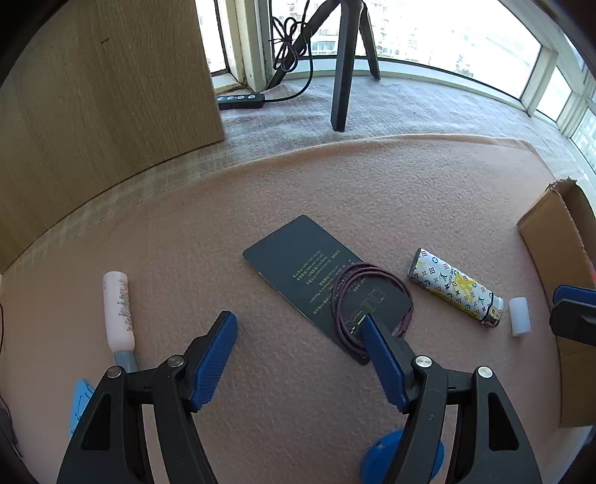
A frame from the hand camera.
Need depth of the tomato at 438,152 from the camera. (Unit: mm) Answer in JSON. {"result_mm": null}
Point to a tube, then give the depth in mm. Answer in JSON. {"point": [118, 311], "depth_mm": 112}
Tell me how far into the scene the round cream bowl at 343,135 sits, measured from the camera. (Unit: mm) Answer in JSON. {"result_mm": null}
